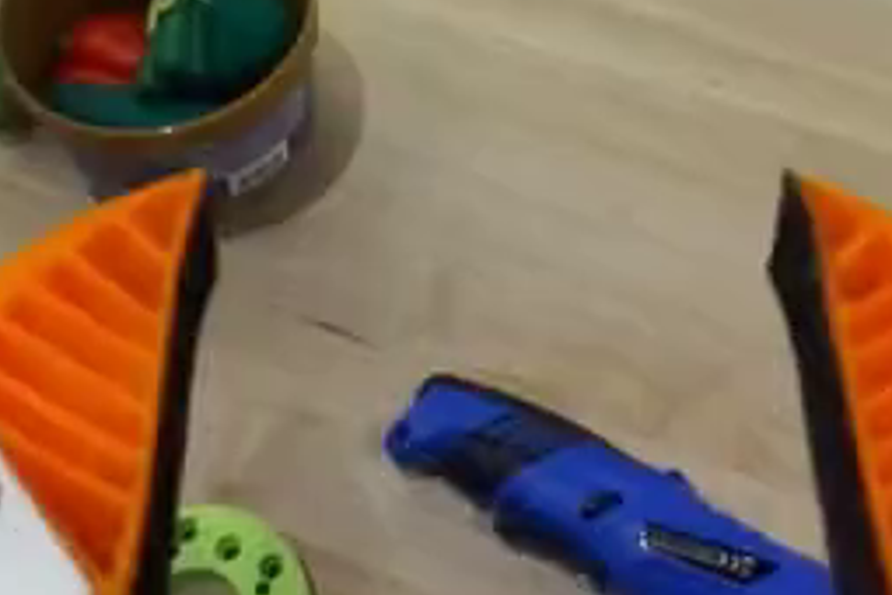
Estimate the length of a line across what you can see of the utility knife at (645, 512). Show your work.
True size ≈ 5.3 cm
Edge pixels: (603, 590), (669, 471)
Size in the image = √((669 − 603)² + (590 − 471)²) = 136 px
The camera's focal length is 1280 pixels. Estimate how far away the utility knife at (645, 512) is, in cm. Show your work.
Depth = focal length × true size ÷ size in the image = 1280 × 5.3 ÷ 136 = 49.9 cm
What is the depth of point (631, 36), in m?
0.675
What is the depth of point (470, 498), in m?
0.527
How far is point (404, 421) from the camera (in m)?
0.527
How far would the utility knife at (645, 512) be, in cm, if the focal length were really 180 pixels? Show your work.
Depth = focal length × true size ÷ size in the image = 180 × 5.3 ÷ 136 = 7.0 cm
